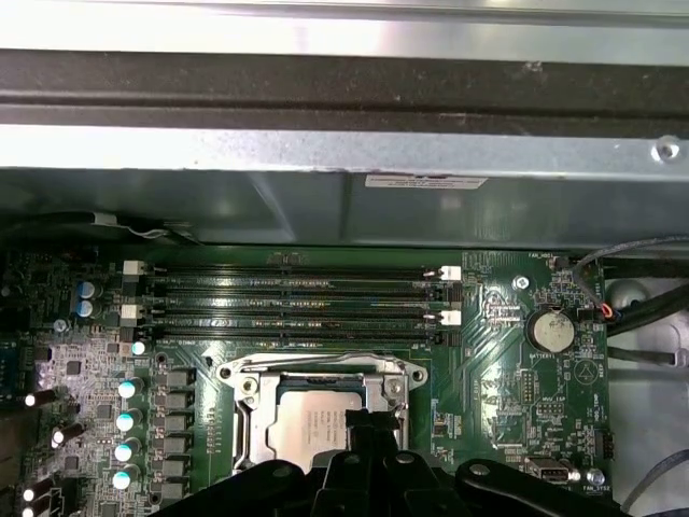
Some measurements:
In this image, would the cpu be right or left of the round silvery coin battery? left
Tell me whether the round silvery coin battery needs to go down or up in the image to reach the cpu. down
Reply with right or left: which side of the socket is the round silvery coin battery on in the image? right
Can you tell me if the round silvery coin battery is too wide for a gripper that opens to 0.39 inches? yes
